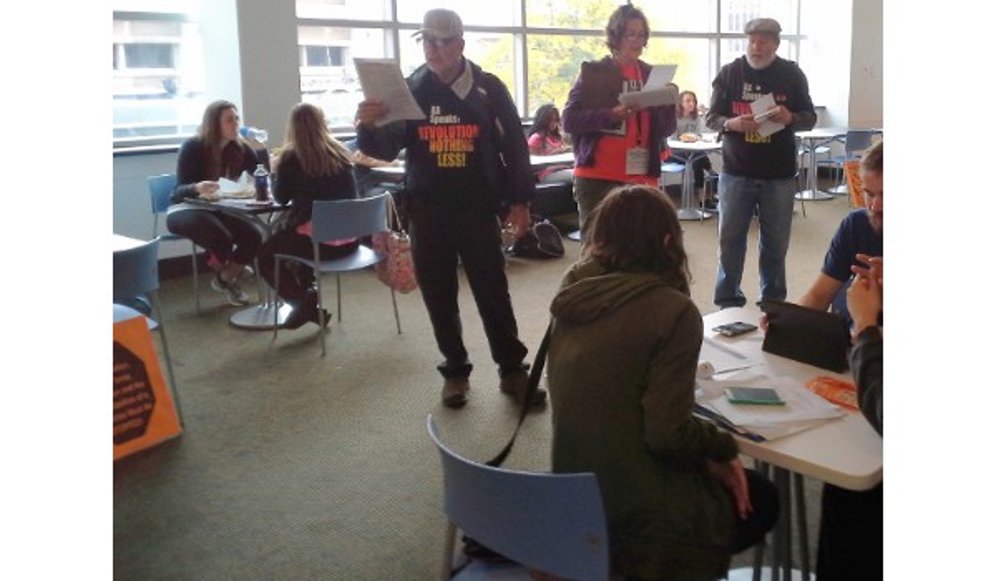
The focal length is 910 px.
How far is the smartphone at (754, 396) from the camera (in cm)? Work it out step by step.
Edges: (726, 394), (781, 397)
True size across the line of sight ≈ 10.6 cm
Apparent size = sqrt((781 - 726)^2 + (397 - 394)^2) = 55 px
Distance = focal length * true size / apparent size = 910 * 10.6 / 55 = 175.4 cm
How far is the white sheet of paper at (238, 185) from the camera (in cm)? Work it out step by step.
Edges: (218, 183), (254, 183)
True size across the line of sight ≈ 19.9 cm
Apparent size = 254 - 218 = 36 px
Distance = focal length * true size / apparent size = 910 * 19.9 / 36 = 503.0 cm
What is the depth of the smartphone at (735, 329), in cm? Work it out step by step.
Edges: (716, 333), (755, 325)
True size across the line of sight ≈ 9.6 cm
Apparent size = sqrt((755 - 716)^2 + (333 - 325)^2) = 40 px
Distance = focal length * true size / apparent size = 910 * 9.6 / 40 = 218.4 cm
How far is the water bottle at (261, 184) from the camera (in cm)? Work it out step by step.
Edges: (260, 164), (262, 201)
True size across the line of sight ≈ 19.6 cm
Apparent size = sqrt((262 - 260)^2 + (201 - 164)^2) = 37 px
Distance = focal length * true size / apparent size = 910 * 19.6 / 37 = 482.1 cm
